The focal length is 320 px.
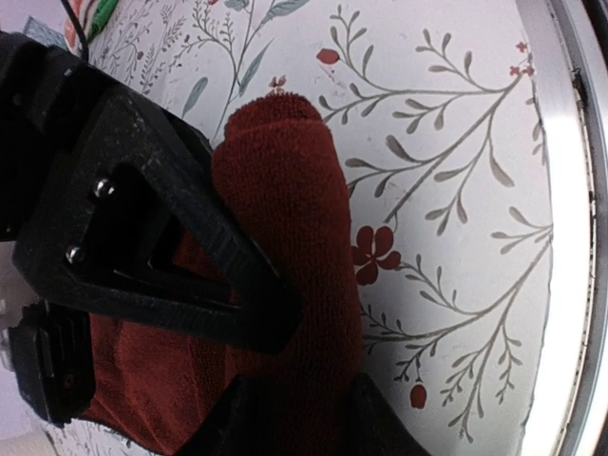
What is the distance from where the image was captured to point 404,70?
0.334ft

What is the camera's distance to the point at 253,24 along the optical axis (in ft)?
0.469

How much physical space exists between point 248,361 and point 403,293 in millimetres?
50

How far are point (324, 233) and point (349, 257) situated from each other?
0.011 meters

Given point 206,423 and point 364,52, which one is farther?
point 364,52

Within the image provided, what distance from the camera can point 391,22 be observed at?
0.105 metres

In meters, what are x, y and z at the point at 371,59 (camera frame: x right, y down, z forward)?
(0.026, -0.061, 0.108)

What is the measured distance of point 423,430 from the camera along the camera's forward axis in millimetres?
85

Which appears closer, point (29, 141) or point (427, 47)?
point (29, 141)

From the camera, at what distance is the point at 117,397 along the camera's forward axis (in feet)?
0.488

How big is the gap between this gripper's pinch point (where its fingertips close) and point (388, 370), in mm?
28

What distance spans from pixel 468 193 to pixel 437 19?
6.7 cm

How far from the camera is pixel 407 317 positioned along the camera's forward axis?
0.094 m

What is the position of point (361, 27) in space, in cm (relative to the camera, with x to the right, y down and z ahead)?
(2.4, -7.9, 11.2)

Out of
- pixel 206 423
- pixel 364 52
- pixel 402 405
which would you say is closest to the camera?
pixel 206 423

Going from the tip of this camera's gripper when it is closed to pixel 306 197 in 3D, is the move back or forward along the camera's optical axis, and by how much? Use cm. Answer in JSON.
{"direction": "back", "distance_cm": 1.8}

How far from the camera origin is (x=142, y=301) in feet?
0.255

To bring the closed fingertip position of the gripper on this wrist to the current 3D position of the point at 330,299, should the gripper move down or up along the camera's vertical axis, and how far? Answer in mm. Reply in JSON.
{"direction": "up", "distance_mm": 33}

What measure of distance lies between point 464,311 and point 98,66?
0.350m

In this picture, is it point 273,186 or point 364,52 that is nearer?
point 273,186

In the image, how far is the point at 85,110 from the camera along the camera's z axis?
67mm

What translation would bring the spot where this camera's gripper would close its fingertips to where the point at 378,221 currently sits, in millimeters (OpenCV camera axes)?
(24, -52, 8)

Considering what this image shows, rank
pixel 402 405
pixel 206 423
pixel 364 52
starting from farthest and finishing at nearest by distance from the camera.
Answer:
pixel 364 52 > pixel 402 405 > pixel 206 423

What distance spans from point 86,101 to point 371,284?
3.88 inches

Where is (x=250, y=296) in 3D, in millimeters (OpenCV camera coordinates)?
(-12, 17, 74)

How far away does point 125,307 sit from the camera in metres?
0.078

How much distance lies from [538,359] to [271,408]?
7.8 centimetres
